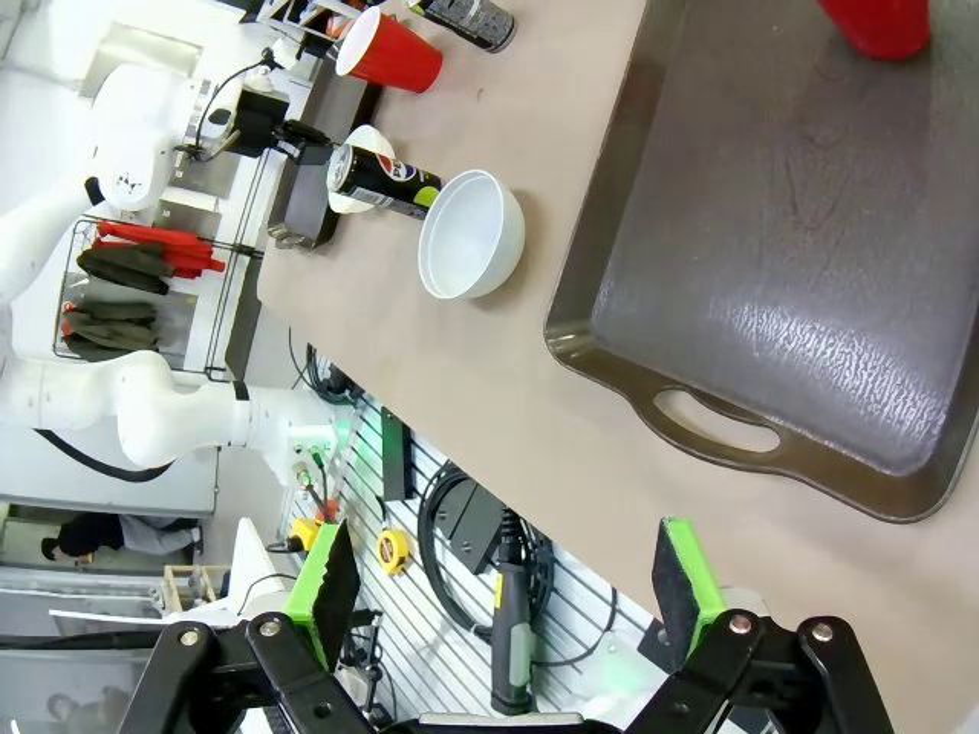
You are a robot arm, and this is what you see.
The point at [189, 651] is 296 mm above the table.
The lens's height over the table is 314 mm.
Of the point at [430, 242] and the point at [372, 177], the point at [430, 242] is lower.
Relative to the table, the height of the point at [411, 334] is 0 mm.
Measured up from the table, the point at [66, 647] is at 346 mm.
